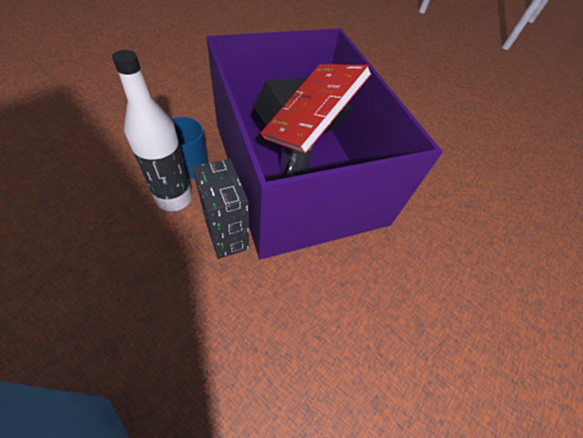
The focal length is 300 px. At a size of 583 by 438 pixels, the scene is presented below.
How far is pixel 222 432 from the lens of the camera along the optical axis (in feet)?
1.412

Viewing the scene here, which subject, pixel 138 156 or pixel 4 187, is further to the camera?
pixel 4 187

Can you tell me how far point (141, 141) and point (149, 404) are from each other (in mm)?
392

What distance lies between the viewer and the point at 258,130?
78.5 centimetres

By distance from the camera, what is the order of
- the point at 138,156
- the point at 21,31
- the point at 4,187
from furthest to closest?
the point at 21,31, the point at 4,187, the point at 138,156

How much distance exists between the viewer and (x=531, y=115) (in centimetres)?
96.4

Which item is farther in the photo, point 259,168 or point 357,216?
point 357,216

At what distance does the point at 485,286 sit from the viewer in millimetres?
606

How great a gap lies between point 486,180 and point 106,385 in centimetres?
91.2

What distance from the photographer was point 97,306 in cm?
50.6

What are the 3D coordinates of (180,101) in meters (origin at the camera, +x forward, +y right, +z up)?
(0.818, -0.301, 0.318)

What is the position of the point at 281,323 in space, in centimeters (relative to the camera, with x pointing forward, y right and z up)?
(52.3, -1.7, -18.1)

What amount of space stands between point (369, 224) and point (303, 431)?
1.233 feet

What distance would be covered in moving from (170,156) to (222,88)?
15.5 cm

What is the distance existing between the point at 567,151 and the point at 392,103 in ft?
2.294

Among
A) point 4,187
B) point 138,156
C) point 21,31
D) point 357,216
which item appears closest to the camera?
point 138,156

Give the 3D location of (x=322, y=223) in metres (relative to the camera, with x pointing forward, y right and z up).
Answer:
(0.546, 0.057, -0.007)

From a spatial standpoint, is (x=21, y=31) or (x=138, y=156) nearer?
(x=138, y=156)

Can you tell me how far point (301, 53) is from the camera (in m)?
0.689

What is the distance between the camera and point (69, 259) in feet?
1.788

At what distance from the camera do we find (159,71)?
0.883m

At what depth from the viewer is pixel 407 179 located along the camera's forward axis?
517 millimetres

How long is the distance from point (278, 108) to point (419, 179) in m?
0.291
